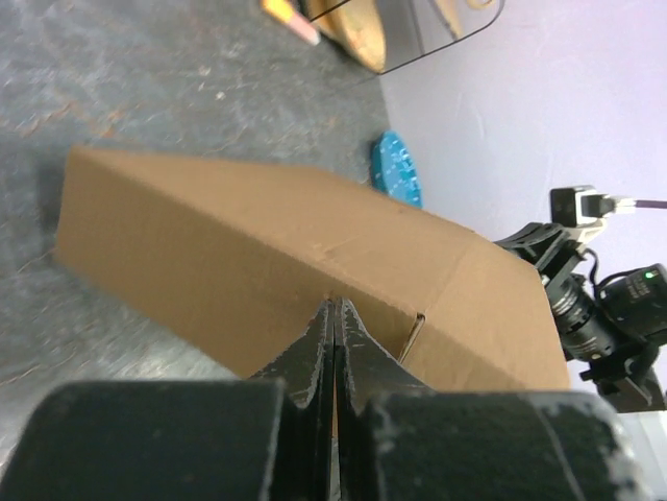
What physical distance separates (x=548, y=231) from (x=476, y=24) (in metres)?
0.541

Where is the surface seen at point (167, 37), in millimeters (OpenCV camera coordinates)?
(-142, -176, 332)

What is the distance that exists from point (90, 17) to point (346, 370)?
12.37 inches

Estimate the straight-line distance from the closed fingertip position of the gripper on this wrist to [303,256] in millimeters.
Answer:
23

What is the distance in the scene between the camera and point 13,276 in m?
0.207

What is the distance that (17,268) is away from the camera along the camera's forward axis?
8.25 inches

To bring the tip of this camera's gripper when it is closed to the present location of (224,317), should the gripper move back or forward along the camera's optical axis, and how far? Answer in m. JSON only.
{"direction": "forward", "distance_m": 0.029}

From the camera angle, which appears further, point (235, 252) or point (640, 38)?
point (640, 38)

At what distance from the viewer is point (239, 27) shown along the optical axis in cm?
42.4

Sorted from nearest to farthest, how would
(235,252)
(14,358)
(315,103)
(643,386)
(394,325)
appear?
(394,325), (235,252), (14,358), (643,386), (315,103)

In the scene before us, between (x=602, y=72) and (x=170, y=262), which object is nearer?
(x=170, y=262)

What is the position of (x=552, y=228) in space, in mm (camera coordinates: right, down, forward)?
(209, -23, 397)

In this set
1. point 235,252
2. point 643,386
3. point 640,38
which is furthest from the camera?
point 640,38

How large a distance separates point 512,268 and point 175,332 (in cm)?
23.2

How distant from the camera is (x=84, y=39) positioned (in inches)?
10.51

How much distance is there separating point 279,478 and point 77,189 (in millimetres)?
208

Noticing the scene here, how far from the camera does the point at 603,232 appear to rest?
2.370 feet

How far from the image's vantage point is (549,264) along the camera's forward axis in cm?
39.0

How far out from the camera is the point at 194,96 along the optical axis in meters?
0.347

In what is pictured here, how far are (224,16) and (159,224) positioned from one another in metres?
0.319

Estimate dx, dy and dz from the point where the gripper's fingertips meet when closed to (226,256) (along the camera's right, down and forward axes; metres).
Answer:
(-0.046, -0.017, 0.021)

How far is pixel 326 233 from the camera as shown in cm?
20.0

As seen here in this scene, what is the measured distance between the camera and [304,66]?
0.539 metres

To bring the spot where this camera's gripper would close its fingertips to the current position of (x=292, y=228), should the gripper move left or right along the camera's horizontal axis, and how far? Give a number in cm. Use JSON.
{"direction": "left", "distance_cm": 2.0}

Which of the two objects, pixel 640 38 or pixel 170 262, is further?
pixel 640 38

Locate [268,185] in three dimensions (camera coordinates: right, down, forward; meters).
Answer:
(-0.045, -0.042, 0.259)

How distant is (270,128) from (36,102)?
0.235 meters
